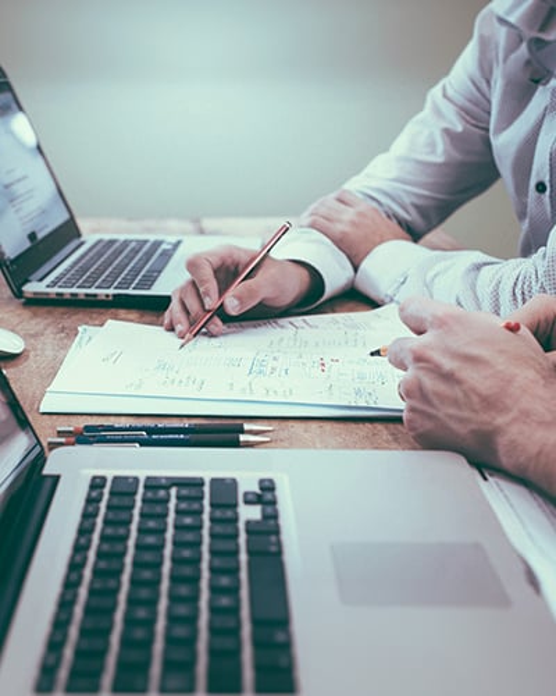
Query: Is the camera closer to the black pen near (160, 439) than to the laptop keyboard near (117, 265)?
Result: yes
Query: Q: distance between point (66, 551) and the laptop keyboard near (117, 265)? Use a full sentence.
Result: Taking depth into account, point (66, 551) and the laptop keyboard near (117, 265) are 45.8 cm apart.
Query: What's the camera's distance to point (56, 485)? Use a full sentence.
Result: Measured from the camera, point (56, 485) is 62.8 cm away.
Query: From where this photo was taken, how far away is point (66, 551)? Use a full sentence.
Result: The distance from the camera to point (66, 551) is 58.7 cm.
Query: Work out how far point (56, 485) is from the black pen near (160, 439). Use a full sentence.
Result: The estimated distance from the black pen near (160, 439) to point (56, 485) is 8.7 cm.
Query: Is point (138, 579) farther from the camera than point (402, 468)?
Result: no
